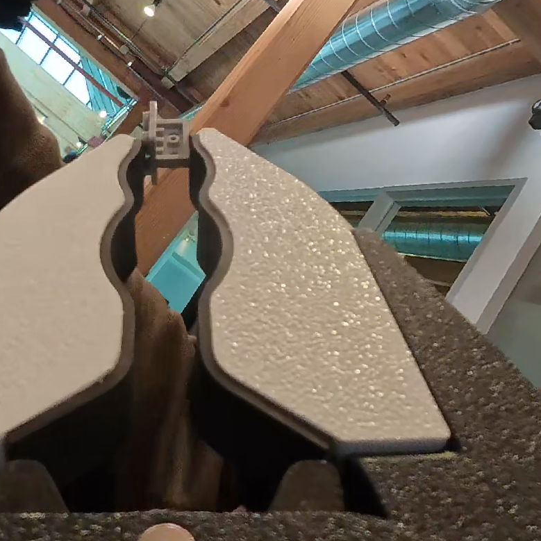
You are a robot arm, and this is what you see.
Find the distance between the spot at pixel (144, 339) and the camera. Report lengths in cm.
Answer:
33.2 centimetres
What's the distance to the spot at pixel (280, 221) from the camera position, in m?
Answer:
0.098 metres
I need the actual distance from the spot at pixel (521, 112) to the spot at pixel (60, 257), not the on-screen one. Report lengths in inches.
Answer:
129.9 inches
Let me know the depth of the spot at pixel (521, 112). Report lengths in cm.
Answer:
301.6 centimetres
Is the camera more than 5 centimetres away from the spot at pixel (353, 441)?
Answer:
yes
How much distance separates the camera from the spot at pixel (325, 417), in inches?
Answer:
2.8 inches
